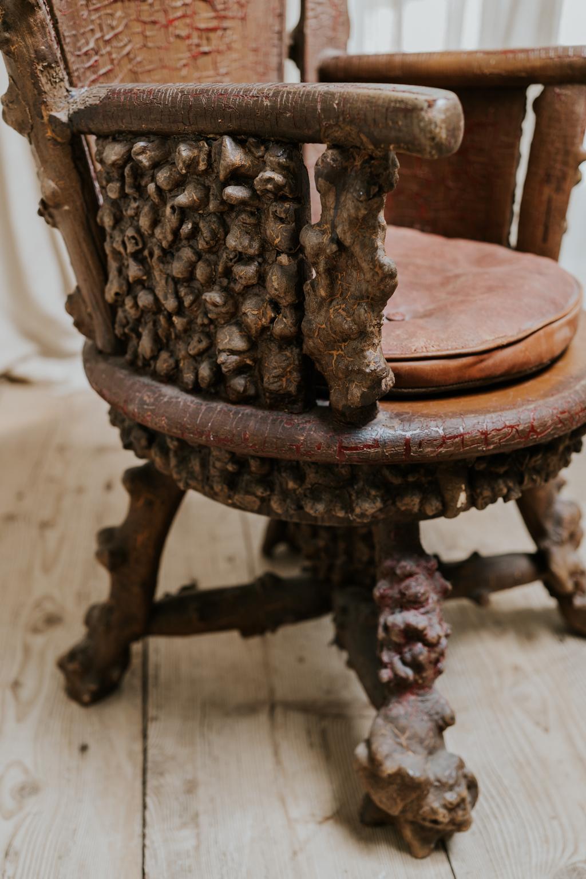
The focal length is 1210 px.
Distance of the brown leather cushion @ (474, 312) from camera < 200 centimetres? Yep
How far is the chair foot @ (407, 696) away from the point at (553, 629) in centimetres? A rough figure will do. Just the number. 46
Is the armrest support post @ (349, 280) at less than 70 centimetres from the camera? Nope
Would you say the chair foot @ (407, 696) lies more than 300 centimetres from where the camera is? Nope
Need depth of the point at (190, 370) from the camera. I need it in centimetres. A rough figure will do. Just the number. 126
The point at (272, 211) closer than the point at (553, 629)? Yep
